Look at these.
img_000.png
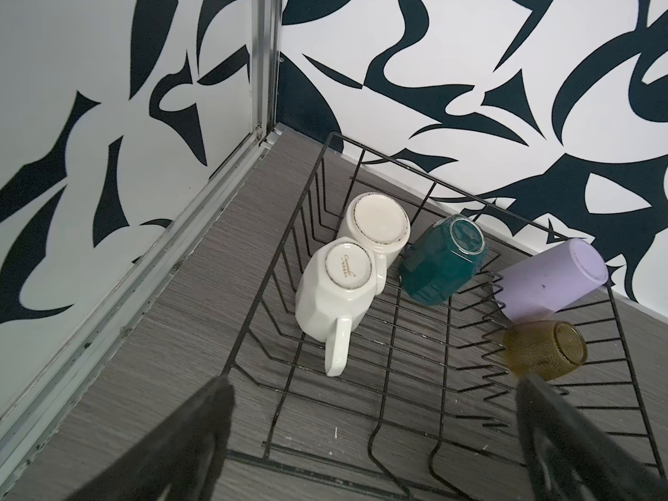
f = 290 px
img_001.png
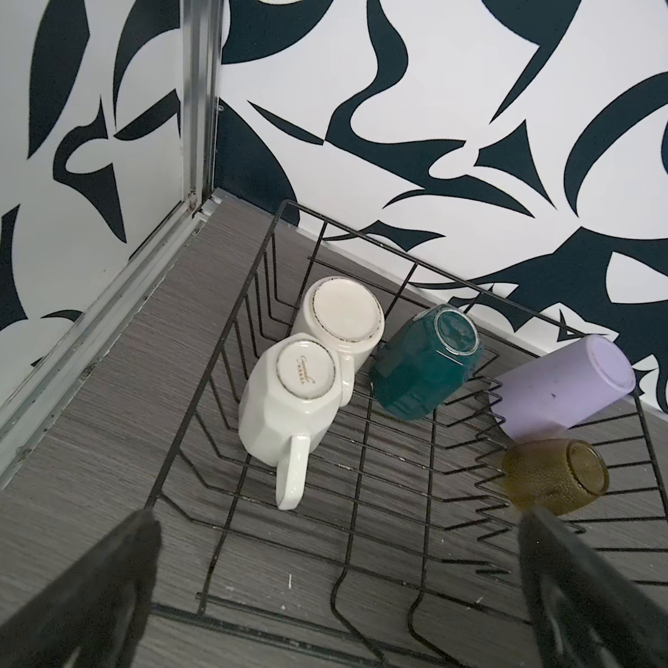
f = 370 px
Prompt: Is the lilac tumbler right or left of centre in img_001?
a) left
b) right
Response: b) right

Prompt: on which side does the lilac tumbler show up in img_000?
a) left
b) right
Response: b) right

